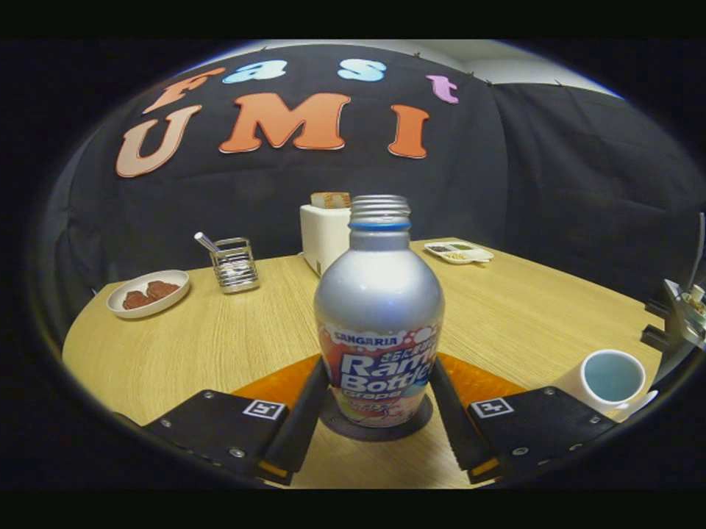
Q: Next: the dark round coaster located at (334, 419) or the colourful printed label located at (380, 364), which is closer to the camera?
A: The colourful printed label, by the look of it.
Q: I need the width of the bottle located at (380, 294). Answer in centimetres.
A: About 5.5 centimetres, judging by the image.
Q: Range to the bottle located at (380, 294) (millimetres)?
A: Roughly 90 millimetres.
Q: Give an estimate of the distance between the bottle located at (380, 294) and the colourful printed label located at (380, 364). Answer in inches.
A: Just about 1.4 inches.
